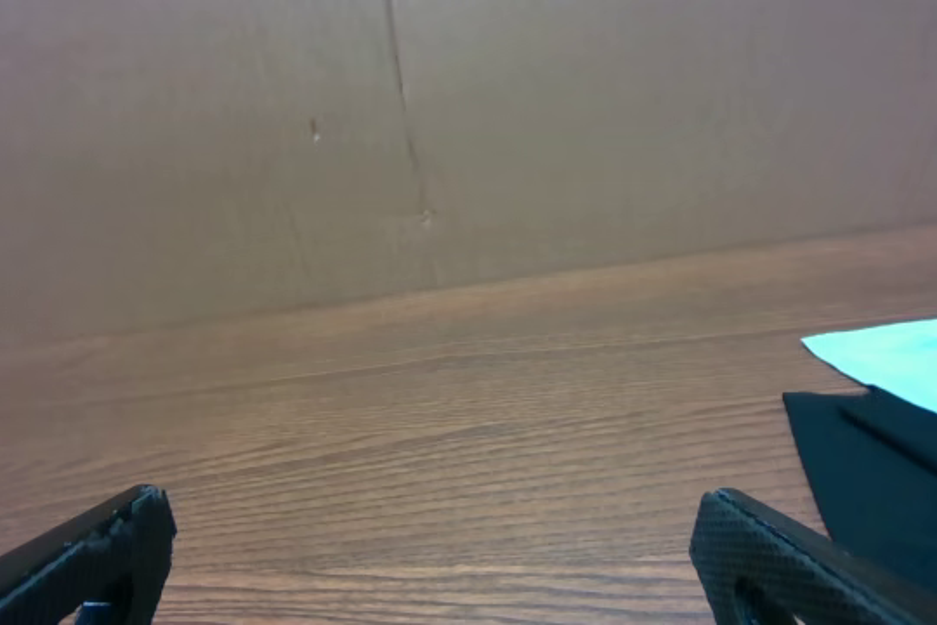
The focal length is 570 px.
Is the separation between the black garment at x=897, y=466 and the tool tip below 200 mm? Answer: No
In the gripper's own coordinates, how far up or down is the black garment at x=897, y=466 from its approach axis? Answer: Down: 130 mm
